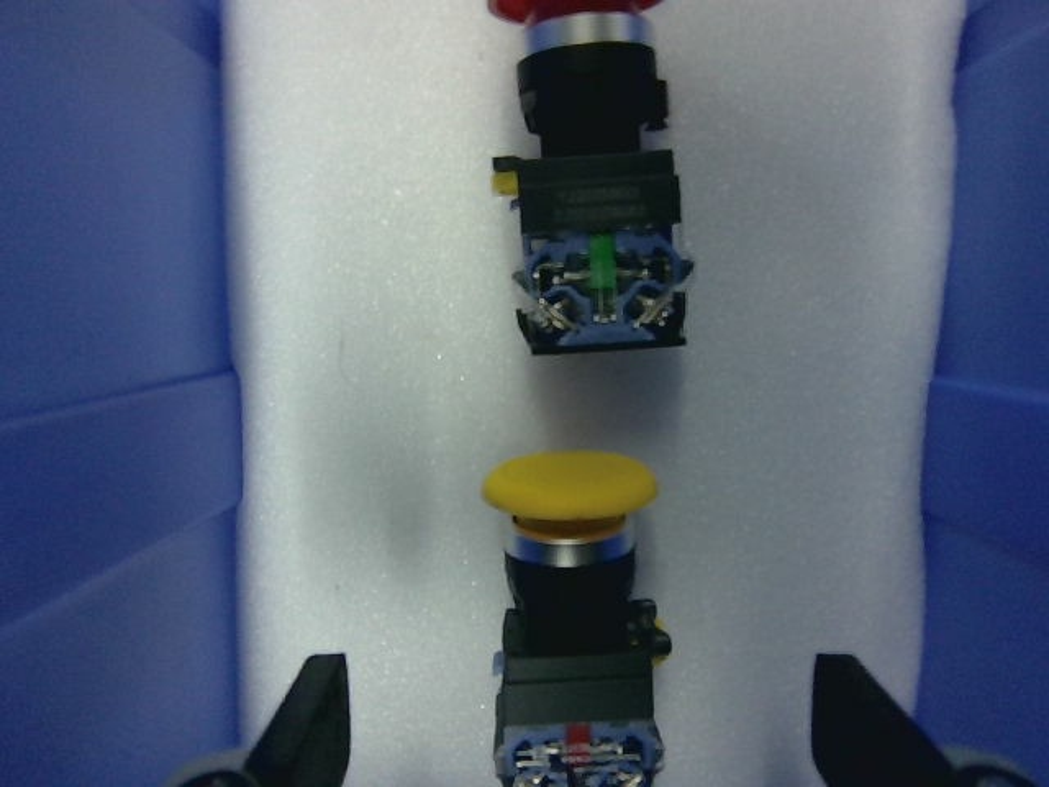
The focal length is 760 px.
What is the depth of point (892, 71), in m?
0.176
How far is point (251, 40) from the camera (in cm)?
17.7
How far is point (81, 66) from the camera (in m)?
0.129
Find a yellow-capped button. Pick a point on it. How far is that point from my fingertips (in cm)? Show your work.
Where the fingertips would meet: at (587, 669), depth ≈ 16.0 cm
Yellow-capped button: at (559, 484), depth ≈ 16.7 cm
Ahead = object depth - fingertip depth = 16.7 - 16.0 = 0.7 cm
Right of the fingertips ≈ -0.6 cm
Down from the fingertips ≈ -3.8 cm
Straight-line distance = √(ahead² + right² + down²) = √(0.7² + (-0.6)² + (-3.8)²) = 3.9 cm
